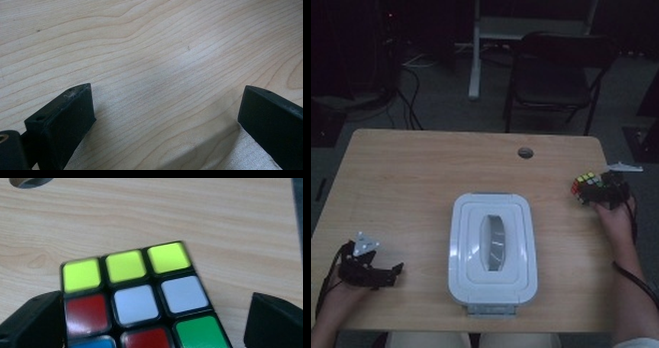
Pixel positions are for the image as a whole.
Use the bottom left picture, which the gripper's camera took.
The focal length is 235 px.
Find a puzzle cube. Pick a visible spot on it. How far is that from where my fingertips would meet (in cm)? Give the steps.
Where the fingertips would meet: pixel (149, 307), depth ~ 11.2 cm
Puzzle cube: pixel (145, 326), depth ~ 7.8 cm
Forward = object depth - fingertip depth = 7.8 - 11.2 = -3.4 cm
Right of the fingertips ~ -0.4 cm
Down from the fingertips ~ 0.4 cm
Total distance = sqrt(forward**2 + right**2 + down**2) = sqrt((-3.4)**2 + (-0.4)**2 + 0.4**2) = 3.4 cm
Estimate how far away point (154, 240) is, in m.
0.181
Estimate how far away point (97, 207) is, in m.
0.207
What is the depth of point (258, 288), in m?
0.153
